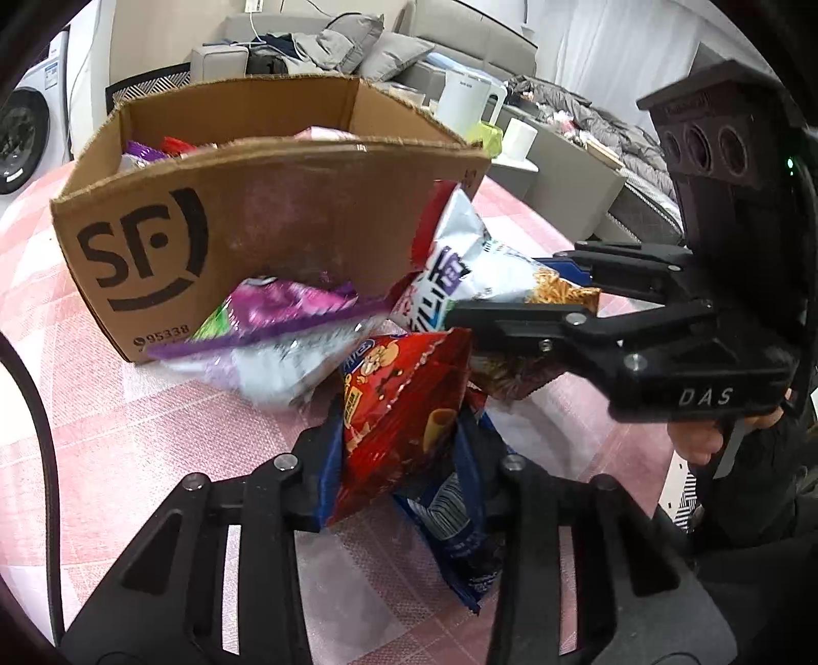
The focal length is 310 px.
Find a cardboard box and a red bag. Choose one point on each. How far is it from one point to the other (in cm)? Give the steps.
Cardboard box: at (157, 243), depth ≈ 8.7 cm
Red bag: at (404, 386), depth ≈ 8.8 cm
Offset in the image plane ≈ 10.3 cm
Depth offset = 8.8 - 8.7 = 0.1 cm
Straight-line distance = sqrt(offset in the image plane^2 + depth offset^2) = sqrt(10.3^2 + 0.1^2) = 10.3 cm
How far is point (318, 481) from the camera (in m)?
0.07
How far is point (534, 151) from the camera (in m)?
1.05
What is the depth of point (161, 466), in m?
0.10
